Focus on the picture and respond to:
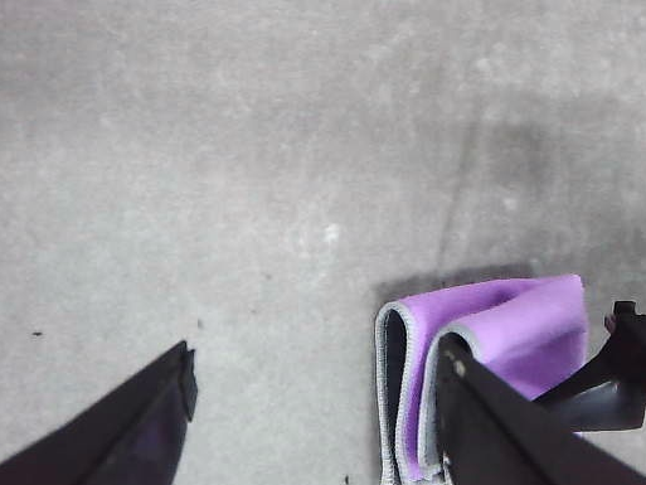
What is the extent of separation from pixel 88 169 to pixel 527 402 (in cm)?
23.4

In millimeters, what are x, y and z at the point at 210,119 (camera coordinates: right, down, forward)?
(-58, -64, 293)

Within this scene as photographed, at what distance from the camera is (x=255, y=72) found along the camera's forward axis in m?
0.301

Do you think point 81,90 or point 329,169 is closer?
point 81,90

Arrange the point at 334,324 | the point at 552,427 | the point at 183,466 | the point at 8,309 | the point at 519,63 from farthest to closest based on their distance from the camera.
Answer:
the point at 519,63 → the point at 334,324 → the point at 183,466 → the point at 8,309 → the point at 552,427

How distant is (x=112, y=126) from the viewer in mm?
275

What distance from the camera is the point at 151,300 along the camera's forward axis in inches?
11.23

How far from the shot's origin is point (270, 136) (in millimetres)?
306

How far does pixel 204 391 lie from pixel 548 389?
0.186 m

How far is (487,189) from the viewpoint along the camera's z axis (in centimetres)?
36.3

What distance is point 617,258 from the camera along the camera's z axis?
407 millimetres

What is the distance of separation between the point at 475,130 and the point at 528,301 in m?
0.109

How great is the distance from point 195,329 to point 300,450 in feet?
0.298

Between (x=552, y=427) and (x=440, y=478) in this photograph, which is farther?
(x=440, y=478)

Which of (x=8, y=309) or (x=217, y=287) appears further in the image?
(x=217, y=287)

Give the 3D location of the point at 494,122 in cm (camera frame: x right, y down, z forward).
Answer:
(10.9, -7.6, 36.3)

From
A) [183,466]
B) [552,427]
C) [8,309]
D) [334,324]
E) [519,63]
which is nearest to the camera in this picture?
[552,427]

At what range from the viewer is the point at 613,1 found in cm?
40.0

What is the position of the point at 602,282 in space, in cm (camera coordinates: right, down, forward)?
(19.3, 2.8, 40.2)

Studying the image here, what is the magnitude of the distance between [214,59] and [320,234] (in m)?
0.109

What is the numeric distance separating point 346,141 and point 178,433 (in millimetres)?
238

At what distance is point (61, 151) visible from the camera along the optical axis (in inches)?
10.49

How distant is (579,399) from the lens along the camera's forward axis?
0.276 meters
